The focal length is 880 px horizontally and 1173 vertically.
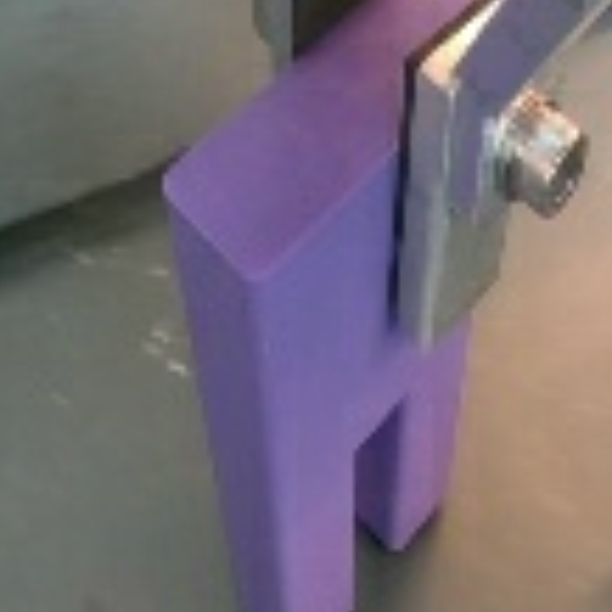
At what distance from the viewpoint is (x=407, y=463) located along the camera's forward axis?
0.637ft

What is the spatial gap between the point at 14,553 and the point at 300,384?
0.104 meters

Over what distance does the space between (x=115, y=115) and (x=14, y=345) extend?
0.058 m

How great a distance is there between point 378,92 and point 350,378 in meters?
0.040

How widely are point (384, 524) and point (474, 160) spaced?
100 mm

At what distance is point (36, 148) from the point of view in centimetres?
25.4

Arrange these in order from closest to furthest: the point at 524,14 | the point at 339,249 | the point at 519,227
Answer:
1. the point at 524,14
2. the point at 339,249
3. the point at 519,227

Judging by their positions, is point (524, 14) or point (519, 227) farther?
point (519, 227)

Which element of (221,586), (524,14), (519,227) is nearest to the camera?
(524,14)

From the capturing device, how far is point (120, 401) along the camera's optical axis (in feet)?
0.759

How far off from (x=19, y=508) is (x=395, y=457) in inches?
3.73

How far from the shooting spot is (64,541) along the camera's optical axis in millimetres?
212

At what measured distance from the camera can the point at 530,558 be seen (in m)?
0.203

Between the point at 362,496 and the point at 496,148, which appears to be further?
the point at 362,496

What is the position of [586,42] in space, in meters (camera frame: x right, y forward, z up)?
(0.092, 0.293, 0.065)

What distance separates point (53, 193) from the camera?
25.6 cm

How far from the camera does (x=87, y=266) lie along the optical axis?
25.5 centimetres

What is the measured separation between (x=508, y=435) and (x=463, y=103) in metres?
0.119

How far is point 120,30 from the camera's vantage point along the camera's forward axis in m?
0.257

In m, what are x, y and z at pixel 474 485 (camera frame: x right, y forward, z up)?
(0.041, 0.214, -0.033)

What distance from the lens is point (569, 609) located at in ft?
0.646

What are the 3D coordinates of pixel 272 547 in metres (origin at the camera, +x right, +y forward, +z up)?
(-0.006, 0.167, -0.035)
